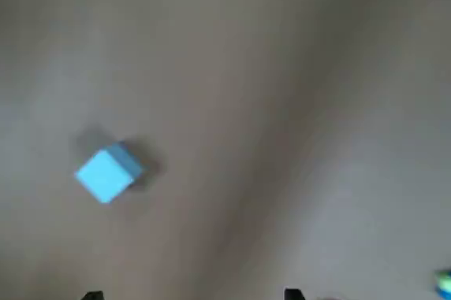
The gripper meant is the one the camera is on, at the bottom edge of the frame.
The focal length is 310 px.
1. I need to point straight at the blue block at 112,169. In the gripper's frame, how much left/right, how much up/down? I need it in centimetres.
13.6 to the left; 4.4 up
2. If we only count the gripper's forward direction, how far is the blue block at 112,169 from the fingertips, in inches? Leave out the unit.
11.1
